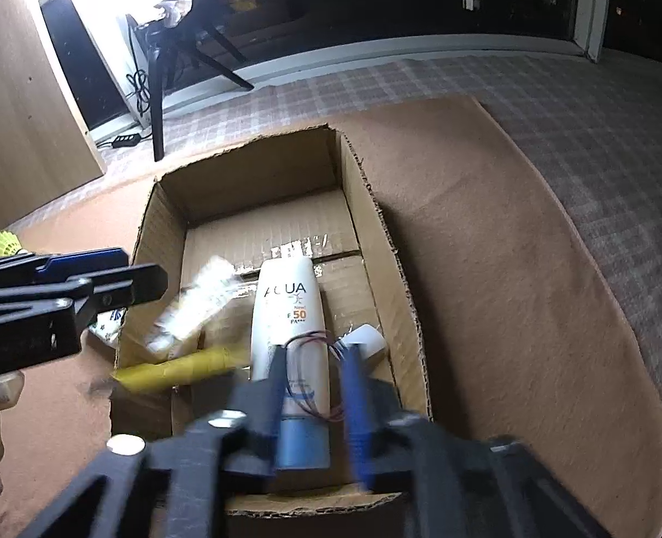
The depth at the spot at pixel (503, 42) is 47cm.
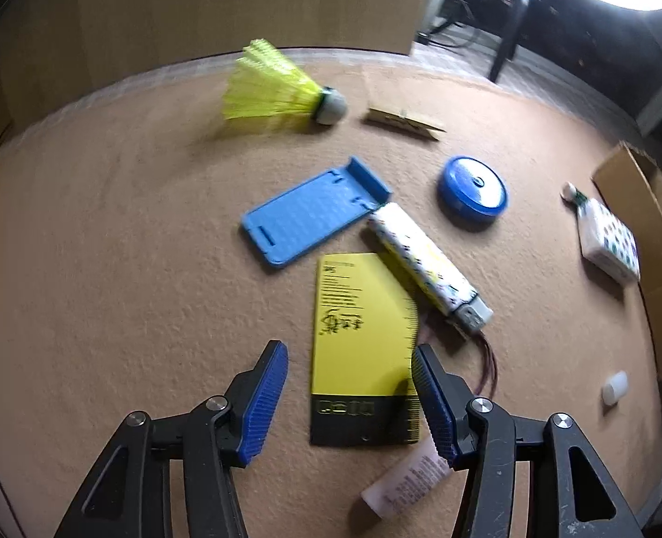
The depth at the spot at pixel (267, 467) is 11cm.
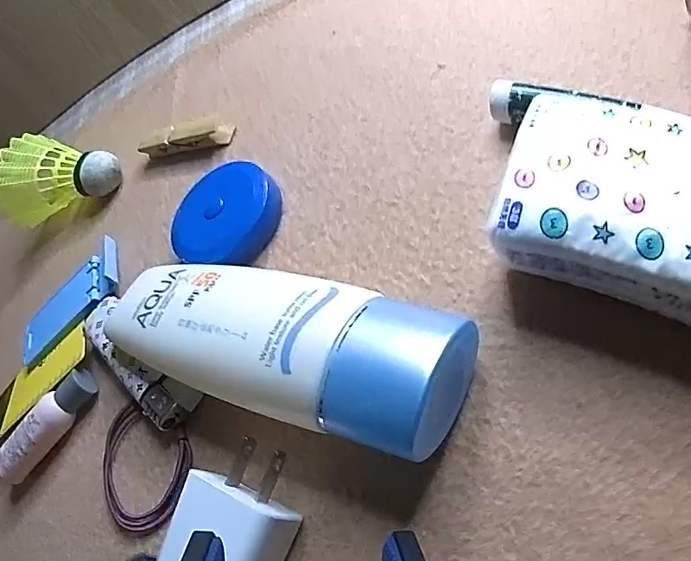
The depth at the spot at pixel (218, 10) is 34cm.
